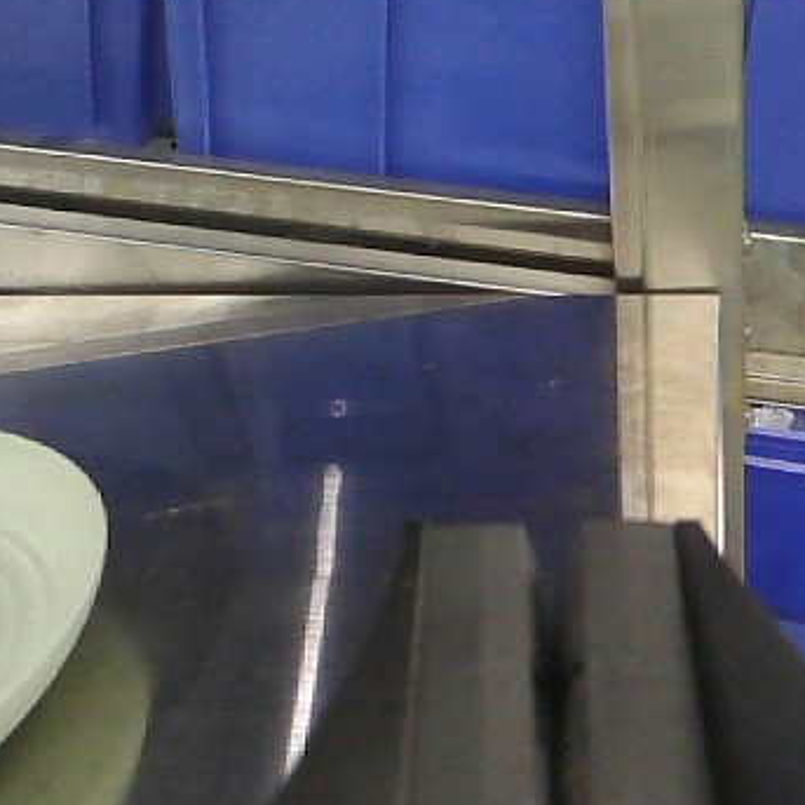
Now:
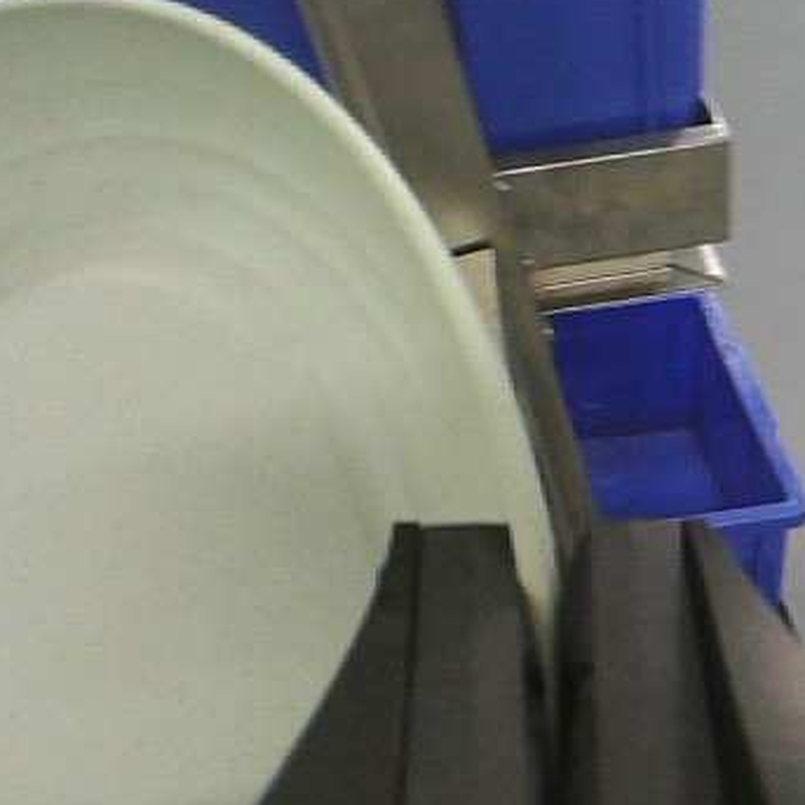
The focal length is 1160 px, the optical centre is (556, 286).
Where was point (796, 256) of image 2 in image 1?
out of view
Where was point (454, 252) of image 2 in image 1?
[680, 289]
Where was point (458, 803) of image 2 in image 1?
on the gripper
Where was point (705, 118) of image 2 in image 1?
out of view
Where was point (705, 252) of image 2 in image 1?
out of view
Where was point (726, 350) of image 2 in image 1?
out of view
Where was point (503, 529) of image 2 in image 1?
on the gripper
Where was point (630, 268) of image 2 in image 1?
out of view
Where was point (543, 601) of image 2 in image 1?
on the gripper
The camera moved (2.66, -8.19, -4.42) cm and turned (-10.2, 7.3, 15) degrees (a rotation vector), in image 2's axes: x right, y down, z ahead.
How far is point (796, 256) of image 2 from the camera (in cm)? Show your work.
Same point in image 1: out of view, so can't triangulate
Depth by eye ≈ 178.8 cm
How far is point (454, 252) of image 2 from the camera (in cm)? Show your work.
Same point in image 1: (680, 289)
Lens distortion: small
Without the rotation = (680, 289) rotated by (10.2, -7.3, -15) degrees = (503, 70)
Disparity in y = 70 - 252 = -182 px
Pixels from centre = 70 - 286 = -216 px
Depth = (focal length * move down - pixels from centre * move ahead) / disparity = (1160 * (-8.19) - (-216) * (-4.42)) / (-182) = (-9500.4 - 954.72) / (-182) = -10455.12 / (-182) = 57.4 cm
